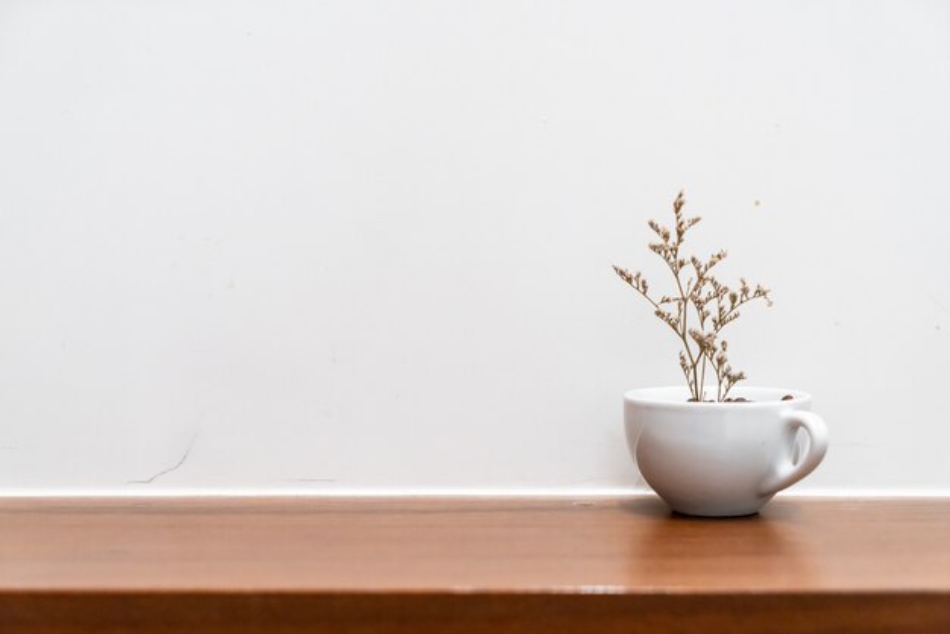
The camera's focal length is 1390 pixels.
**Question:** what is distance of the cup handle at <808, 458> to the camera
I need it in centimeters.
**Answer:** 74.4

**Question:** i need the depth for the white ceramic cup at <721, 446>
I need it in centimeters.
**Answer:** 74.6

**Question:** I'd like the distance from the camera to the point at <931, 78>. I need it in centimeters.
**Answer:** 85.8

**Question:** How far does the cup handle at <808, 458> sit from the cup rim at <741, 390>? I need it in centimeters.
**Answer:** 8.6

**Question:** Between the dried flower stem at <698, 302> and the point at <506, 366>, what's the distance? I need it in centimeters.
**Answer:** 12.9

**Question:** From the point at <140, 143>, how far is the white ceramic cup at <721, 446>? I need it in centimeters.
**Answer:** 40.3

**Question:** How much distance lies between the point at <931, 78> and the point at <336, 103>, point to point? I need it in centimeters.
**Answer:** 36.9

